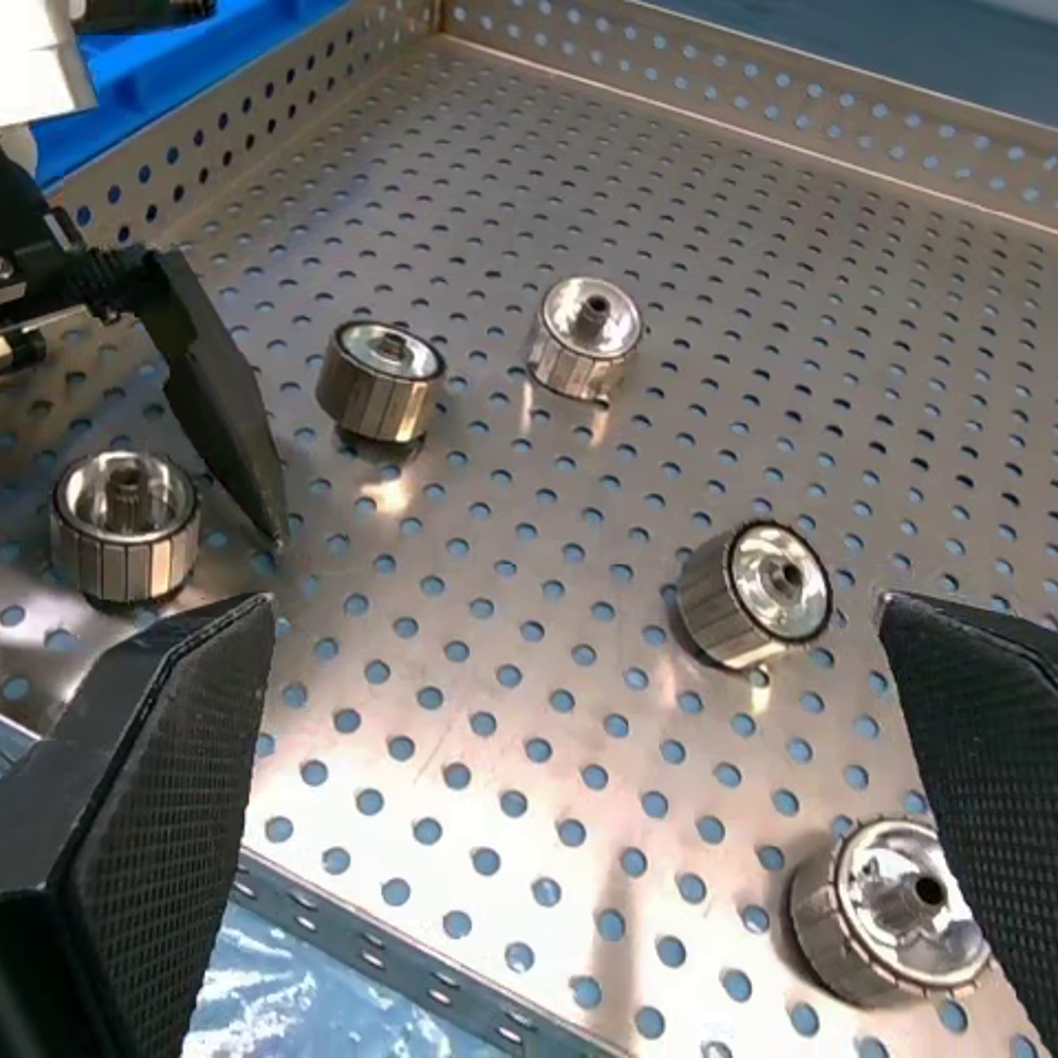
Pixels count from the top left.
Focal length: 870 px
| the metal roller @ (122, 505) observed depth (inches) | 8.8 |
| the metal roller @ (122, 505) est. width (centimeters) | 3.6 |
